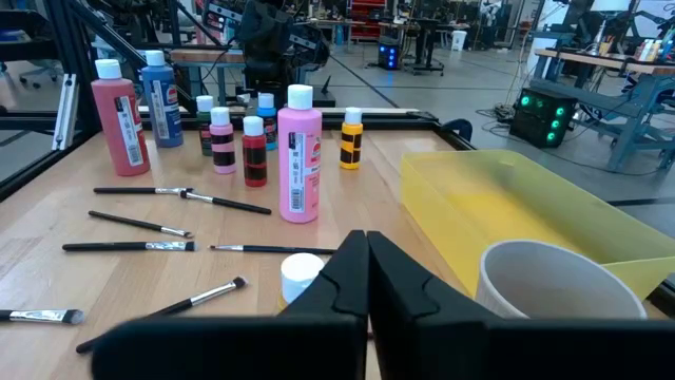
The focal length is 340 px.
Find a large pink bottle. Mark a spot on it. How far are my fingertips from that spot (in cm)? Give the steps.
Where the fingertips would meet: pixel (369, 246), depth ≈ 10.9 cm
Large pink bottle: pixel (299, 116), depth ≈ 36.8 cm
Forward = object depth - fingertip depth = 36.8 - 10.9 = 25.9 cm
Right of the fingertips ≈ -5.0 cm
Down from the fingertips ≈ -9.5 cm
Distance = √(forward² + right² + down²) = √(25.9² + (-5.0)² + (-9.5)²) = 28.0 cm
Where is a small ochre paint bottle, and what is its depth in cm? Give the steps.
Position in the image: (352, 127)
Edge pixels: (349, 168), (353, 108)
Apparent size = √((353 - 349)² + (168 - 108)²) = 60 px
Actual size ≈ 9.8 cm
Distance = focal length × actual size / apparent size = 340 × 9.8 / 60 = 55.5 cm
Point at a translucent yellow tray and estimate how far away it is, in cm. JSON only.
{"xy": [483, 198], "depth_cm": 50.8}
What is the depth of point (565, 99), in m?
3.063
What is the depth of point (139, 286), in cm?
31.8
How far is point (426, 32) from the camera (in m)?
5.407
